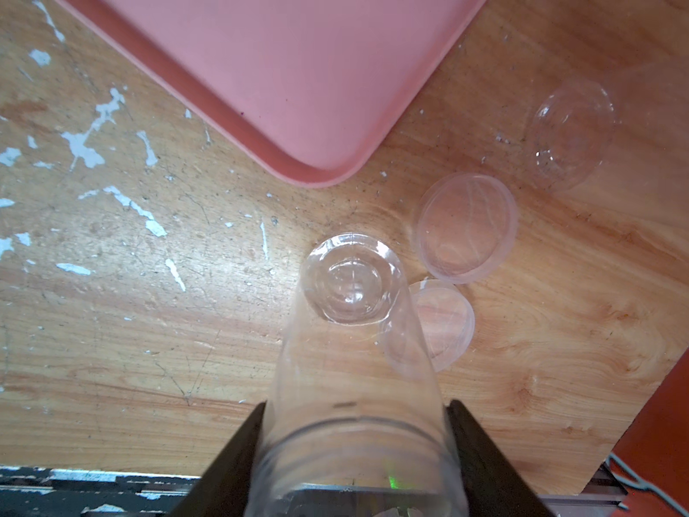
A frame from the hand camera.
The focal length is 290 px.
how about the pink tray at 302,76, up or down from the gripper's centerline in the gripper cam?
up
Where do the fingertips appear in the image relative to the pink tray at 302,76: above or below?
below
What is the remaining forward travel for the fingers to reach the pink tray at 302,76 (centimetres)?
9.7
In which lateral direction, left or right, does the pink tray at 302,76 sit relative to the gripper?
left
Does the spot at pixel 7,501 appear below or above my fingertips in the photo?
below
